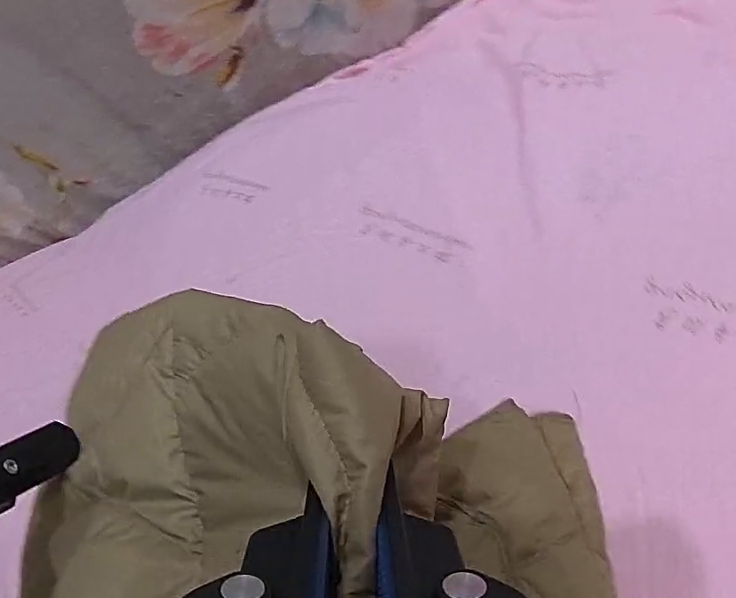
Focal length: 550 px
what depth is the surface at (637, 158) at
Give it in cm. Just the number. 35.7
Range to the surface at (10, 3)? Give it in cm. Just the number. 45.3
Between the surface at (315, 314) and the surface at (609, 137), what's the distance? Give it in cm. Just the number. 26.3
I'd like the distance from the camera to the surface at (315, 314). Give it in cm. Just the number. 40.6
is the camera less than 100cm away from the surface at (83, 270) Yep
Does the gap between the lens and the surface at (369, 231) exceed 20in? Nope
